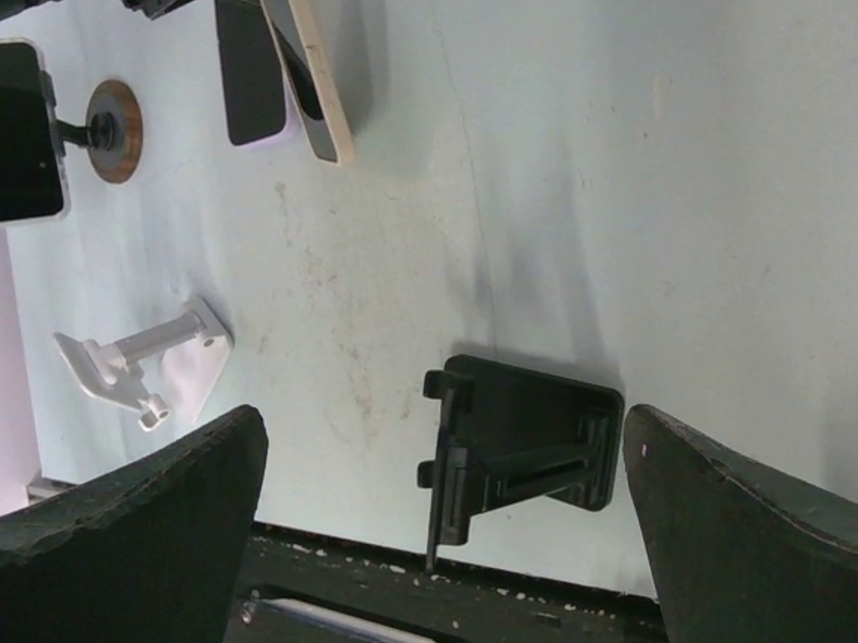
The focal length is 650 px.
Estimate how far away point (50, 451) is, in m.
0.777
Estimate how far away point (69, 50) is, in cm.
63.8
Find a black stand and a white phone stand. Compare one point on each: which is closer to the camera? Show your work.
Black stand: at (529, 424), depth ≈ 36.6 cm
White phone stand: at (193, 338), depth ≈ 52.8 cm
Depths: 36.6 < 52.8
Closer to the camera: black stand
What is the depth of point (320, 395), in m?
0.488
